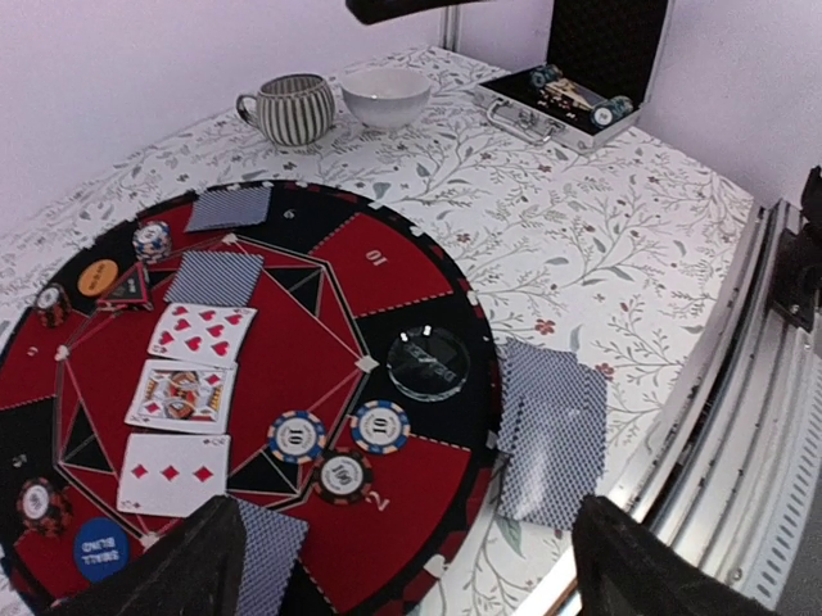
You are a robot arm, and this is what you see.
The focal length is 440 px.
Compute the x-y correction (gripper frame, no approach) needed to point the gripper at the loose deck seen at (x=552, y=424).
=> Right 9.7 centimeters, then down 10.6 centimeters.
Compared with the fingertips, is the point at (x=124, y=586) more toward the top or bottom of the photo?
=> Bottom.
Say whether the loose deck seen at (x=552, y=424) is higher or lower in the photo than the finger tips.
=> Higher.
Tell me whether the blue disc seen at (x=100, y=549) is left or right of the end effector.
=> Left.
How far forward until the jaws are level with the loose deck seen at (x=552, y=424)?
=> 15.3 centimeters.
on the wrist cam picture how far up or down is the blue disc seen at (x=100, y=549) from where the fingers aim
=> Down 15.7 centimeters.
